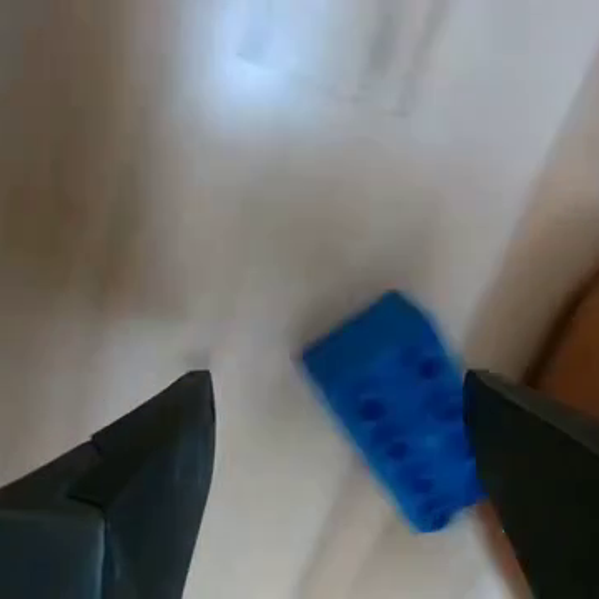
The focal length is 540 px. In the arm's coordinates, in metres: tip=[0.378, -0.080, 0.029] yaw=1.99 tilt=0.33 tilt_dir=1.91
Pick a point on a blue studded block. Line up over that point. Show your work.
Blue studded block: pixel (393, 408)
Going straight down, the gripper lands at: (297, 330)
Error right in the image ≈ 0.018 m
Error up in the image ≈ -0.014 m
Image right, in the arm's axes = (cos(yaw), sin(yaw)) = (cos(1.99), sin(1.99)) = (-0.407, 0.913)
Image up, in the arm's axes = (-sin(yaw), cos(yaw)) = (-0.913, -0.407)
Move = error right * image right + error up * image up = 0.018 * (-0.407, 0.913) + (-0.014) * (-0.913, -0.407) = (0.005, 0.022) m
Goal = tip + move = (0.378, -0.080) + (0.005, 0.022) = (0.383, -0.058) m
Length of the move = sqrt(0.005^2 + 0.022^2) = 0.023 m
Lined up before moving (within 0.02 m)? 0.023 >= 0.02, so no
